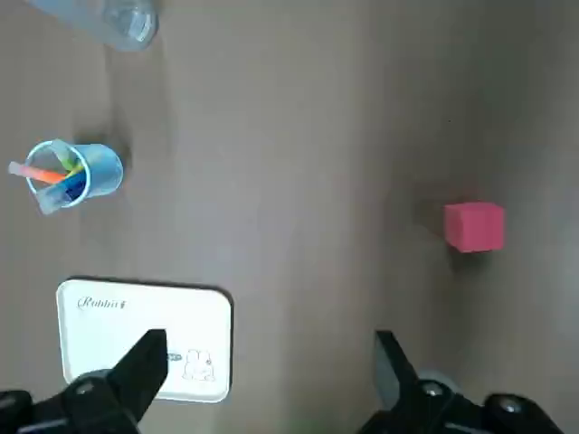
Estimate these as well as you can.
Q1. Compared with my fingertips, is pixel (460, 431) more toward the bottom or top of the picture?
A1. bottom

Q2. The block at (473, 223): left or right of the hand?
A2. right

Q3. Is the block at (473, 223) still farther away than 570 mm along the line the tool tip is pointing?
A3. no

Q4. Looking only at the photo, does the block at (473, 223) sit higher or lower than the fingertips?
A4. higher

